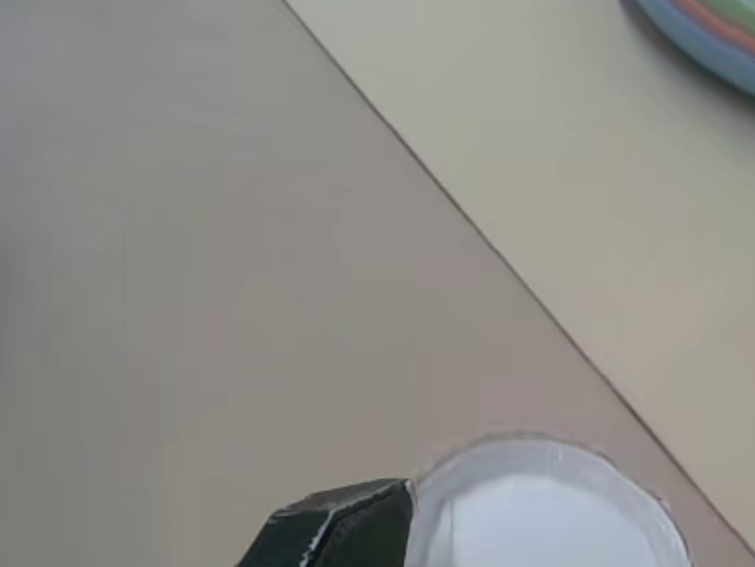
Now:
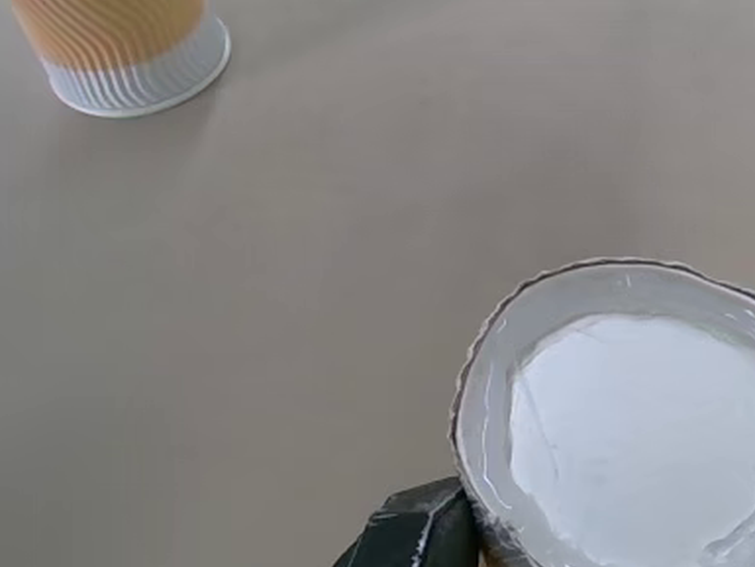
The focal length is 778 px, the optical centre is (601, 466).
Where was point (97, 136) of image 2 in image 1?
out of view
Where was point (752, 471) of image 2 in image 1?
moved
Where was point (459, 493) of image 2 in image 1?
on the gripper
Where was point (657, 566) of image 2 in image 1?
moved
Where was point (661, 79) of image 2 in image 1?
[50, 61]
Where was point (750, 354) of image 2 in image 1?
moved
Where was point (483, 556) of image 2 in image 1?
on the gripper
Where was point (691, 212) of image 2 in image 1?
[67, 241]
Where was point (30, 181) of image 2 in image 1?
out of view
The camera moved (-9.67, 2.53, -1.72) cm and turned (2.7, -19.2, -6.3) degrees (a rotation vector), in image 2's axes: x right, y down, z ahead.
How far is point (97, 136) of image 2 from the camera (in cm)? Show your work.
In image 1: out of view, so can't triangulate
Depth by eye ~ 28.8 cm
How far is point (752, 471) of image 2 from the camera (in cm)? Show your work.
In image 1: it moved, so can't triangulate
Depth by eye ~ 9.5 cm
